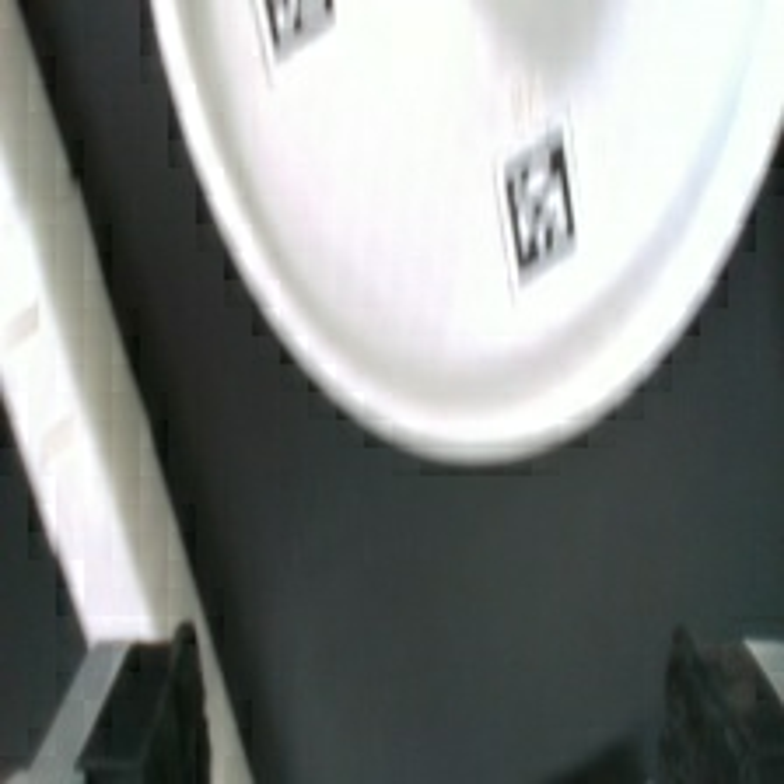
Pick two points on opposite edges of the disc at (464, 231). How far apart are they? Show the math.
True size ≈ 16.0 cm
Endpoints: (225, 231), (736, 231)
Apparent size = 736 - 225 = 511 px
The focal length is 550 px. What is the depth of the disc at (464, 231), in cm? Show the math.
Distance from the camera = focal length * true size / apparent size = 550 * 16.0 / 511 = 17.2 cm
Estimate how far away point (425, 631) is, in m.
0.209
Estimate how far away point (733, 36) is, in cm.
17.5
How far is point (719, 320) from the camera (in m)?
0.196
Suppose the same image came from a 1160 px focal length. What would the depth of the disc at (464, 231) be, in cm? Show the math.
Distance from the camera = focal length * true size / apparent size = 1160 * 16.0 / 511 = 36.3 cm
